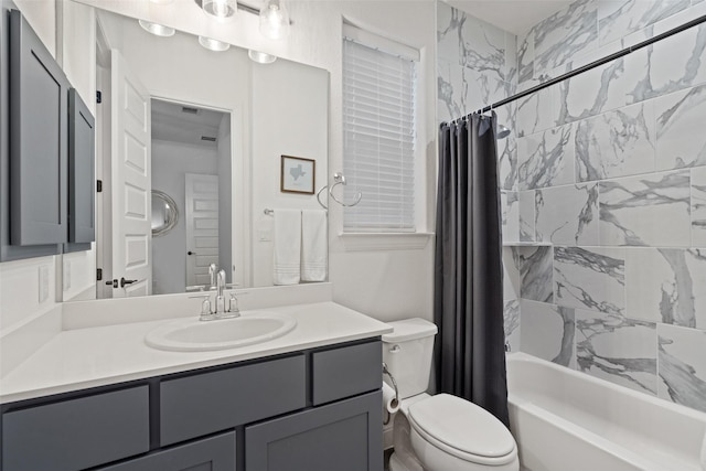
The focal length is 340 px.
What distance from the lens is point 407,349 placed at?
5.70 feet

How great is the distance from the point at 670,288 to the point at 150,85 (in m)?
2.56

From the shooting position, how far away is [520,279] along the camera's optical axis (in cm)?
244

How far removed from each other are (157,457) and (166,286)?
70 centimetres

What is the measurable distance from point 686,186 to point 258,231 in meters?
2.04

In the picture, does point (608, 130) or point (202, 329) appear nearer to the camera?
point (202, 329)

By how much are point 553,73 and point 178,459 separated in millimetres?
2787

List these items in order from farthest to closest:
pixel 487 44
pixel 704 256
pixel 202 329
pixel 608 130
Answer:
pixel 487 44, pixel 608 130, pixel 704 256, pixel 202 329

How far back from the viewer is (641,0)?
1.81 metres

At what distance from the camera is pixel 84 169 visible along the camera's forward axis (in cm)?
119

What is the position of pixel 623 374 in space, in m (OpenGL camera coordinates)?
(1.47, -0.75, -1.86)

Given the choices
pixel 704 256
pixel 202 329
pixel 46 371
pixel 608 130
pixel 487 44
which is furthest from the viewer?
pixel 487 44

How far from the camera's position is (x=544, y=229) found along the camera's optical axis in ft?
7.47

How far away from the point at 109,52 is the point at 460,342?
2.08 metres

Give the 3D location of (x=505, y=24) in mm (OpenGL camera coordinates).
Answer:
(1064, 1467, -2389)

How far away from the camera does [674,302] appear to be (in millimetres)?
1678

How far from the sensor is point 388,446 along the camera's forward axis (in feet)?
6.04

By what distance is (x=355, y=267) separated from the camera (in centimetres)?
187

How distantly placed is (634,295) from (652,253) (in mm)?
238

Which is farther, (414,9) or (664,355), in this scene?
(414,9)

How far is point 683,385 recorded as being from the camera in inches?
64.3

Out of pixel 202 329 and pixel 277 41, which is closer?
pixel 202 329

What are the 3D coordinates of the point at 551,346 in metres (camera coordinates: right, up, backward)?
(1.28, -0.72, -2.22)
